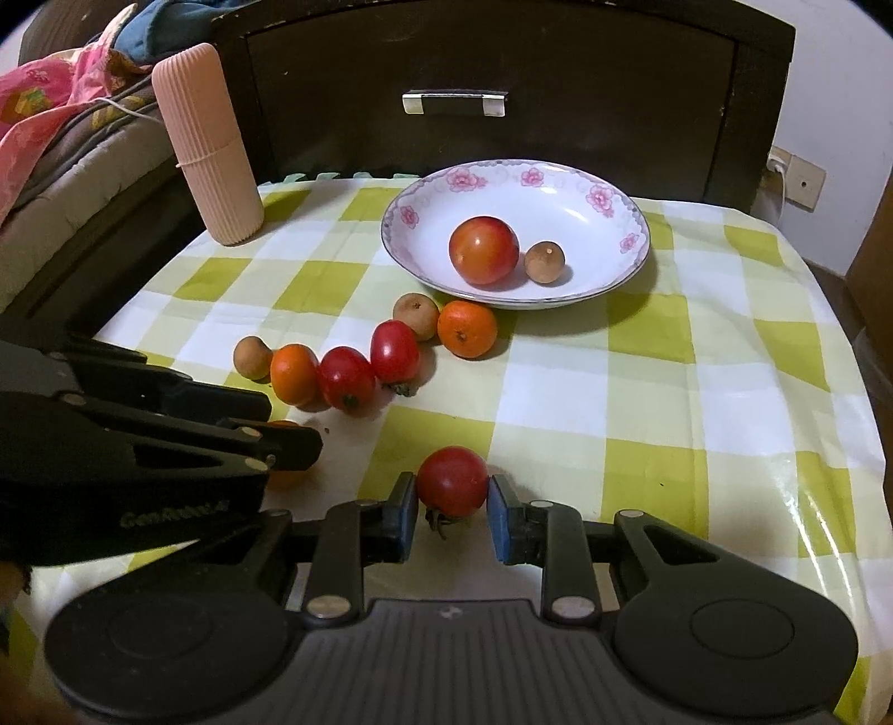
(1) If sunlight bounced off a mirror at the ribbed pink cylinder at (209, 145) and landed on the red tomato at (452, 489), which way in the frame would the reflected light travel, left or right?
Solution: right
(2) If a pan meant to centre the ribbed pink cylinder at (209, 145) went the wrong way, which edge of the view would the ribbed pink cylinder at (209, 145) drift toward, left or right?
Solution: left
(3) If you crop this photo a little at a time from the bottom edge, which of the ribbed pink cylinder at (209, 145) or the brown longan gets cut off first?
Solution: the brown longan
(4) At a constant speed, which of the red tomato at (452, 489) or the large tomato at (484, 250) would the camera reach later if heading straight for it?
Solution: the large tomato
